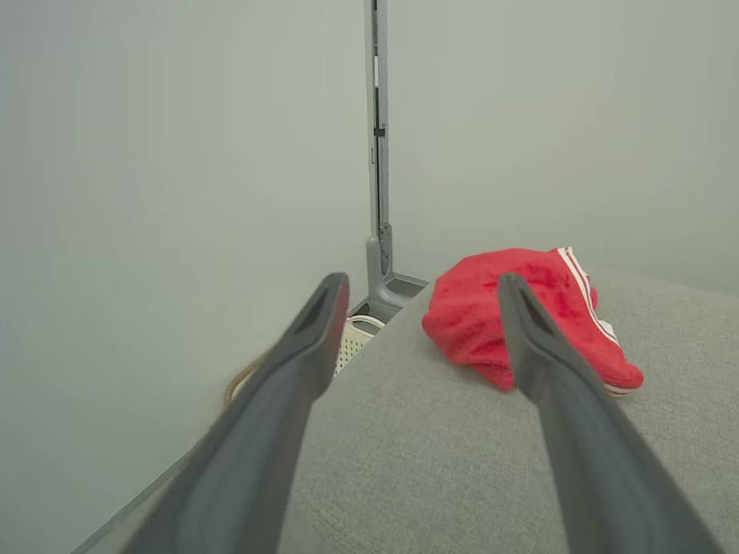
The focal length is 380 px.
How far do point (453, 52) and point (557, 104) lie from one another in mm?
255

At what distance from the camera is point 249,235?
0.63 metres

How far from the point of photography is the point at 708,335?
1.197 ft

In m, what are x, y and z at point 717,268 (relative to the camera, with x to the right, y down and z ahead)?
(0.688, -0.015, 0.665)

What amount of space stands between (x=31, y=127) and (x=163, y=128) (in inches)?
5.26

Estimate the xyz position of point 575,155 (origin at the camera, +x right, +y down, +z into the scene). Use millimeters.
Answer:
(428, -254, 732)

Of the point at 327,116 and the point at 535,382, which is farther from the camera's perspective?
the point at 327,116

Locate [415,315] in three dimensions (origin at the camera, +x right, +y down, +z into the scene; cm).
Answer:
(5.8, 4.7, 46.6)

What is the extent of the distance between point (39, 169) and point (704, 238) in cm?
102.1

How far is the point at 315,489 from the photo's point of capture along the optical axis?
30.0 centimetres

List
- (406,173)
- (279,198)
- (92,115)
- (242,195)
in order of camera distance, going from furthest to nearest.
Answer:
(406,173) > (279,198) > (242,195) > (92,115)

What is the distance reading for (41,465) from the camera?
0.45m

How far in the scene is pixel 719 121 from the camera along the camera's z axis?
1.893 ft

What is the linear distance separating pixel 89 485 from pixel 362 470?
0.42 metres

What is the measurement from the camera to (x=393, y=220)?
3.483 feet

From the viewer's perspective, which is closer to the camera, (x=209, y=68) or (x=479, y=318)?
(x=479, y=318)

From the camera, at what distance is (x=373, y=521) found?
0.27 m

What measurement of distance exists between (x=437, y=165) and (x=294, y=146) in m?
0.40

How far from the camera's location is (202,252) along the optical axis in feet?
1.86

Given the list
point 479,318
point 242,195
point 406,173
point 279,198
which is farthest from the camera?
point 406,173

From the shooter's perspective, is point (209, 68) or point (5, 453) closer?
point (5, 453)

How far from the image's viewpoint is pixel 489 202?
2.886 feet

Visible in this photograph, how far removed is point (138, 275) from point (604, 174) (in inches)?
32.63
